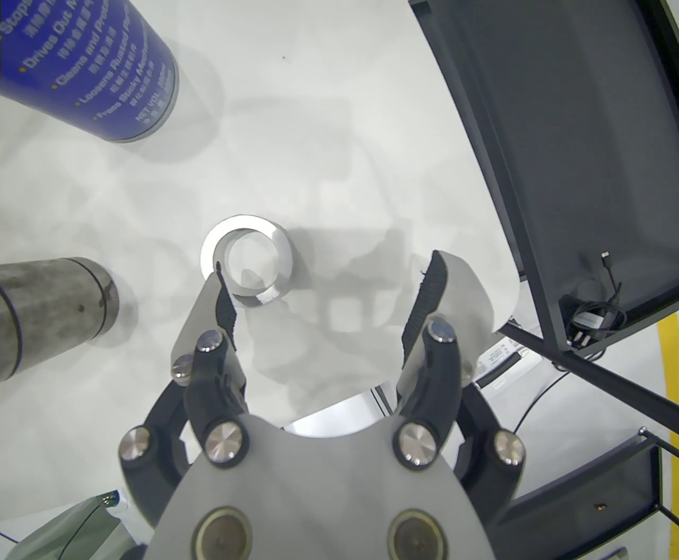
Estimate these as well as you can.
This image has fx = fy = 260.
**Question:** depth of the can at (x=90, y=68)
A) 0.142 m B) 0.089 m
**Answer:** B

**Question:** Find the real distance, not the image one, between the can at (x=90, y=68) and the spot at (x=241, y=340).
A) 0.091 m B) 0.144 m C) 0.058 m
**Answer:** B

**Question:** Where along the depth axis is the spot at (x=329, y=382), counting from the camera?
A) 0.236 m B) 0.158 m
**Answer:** B

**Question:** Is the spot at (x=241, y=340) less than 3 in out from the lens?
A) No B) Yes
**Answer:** A

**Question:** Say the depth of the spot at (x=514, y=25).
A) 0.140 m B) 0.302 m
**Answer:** B

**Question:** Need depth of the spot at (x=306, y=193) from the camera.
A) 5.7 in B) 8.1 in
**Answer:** A

